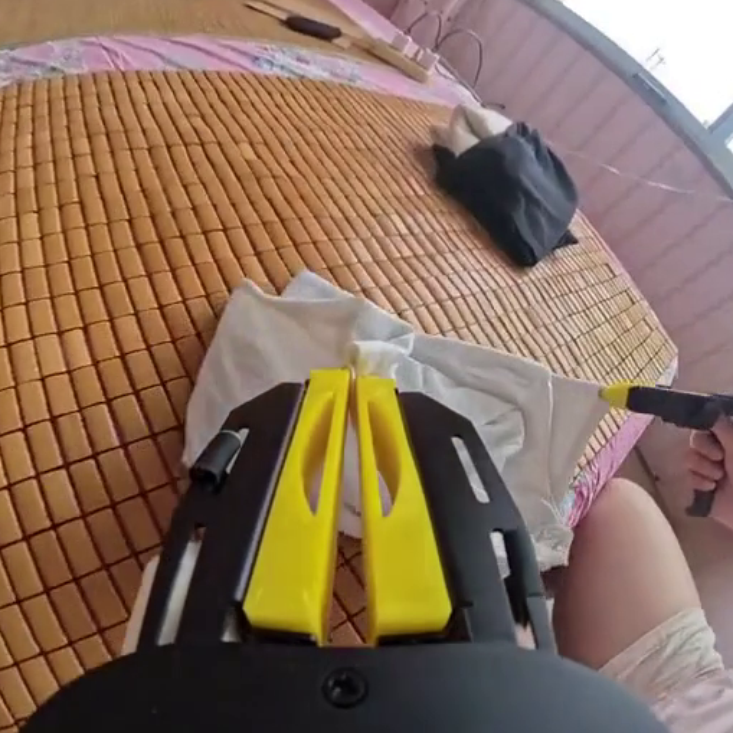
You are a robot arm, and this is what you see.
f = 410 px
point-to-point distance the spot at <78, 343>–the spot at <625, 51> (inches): 79
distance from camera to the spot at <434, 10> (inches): 55
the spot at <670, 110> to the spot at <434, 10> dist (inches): 43
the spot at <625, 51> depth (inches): 45
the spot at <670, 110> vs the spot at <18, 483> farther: spot at <670, 110>
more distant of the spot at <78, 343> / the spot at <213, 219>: spot at <213, 219>
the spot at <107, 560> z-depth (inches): 9
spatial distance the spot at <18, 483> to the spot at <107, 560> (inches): 4
